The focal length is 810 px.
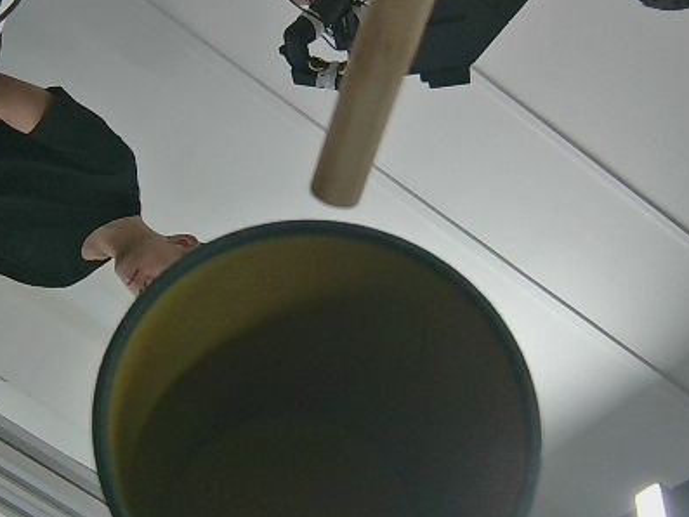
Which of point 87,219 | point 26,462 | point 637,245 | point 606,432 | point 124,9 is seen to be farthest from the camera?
point 606,432

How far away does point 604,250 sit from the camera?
2.62 meters

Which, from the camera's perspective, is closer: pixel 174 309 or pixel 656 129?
pixel 174 309

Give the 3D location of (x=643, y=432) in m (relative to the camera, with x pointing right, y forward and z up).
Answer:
(1.064, 2.991, -0.627)

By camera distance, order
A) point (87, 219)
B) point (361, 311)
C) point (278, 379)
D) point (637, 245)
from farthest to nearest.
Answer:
1. point (637, 245)
2. point (87, 219)
3. point (278, 379)
4. point (361, 311)

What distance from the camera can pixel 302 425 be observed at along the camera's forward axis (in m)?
0.22

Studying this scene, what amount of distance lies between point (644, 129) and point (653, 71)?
0.546ft

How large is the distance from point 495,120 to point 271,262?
91.99 inches

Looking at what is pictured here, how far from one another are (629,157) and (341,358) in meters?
2.41

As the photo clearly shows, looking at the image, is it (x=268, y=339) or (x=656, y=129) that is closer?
(x=268, y=339)

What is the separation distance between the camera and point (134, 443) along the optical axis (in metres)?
0.18

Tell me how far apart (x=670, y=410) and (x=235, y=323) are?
3.02m

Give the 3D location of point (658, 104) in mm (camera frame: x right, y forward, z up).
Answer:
(874, 2362, 429)

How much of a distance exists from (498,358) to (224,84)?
7.842 feet

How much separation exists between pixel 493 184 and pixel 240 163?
31.29 inches

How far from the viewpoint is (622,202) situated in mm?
2524

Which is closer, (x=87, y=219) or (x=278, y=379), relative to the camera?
(x=278, y=379)

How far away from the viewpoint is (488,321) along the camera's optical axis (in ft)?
0.53

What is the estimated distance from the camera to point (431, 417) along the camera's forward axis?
19.3 cm

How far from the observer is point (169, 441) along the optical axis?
0.20m

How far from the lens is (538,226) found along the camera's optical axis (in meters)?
2.59

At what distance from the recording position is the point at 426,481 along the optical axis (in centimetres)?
20.0

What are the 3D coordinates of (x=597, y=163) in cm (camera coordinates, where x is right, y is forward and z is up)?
(74.3, 247.1, 27.8)
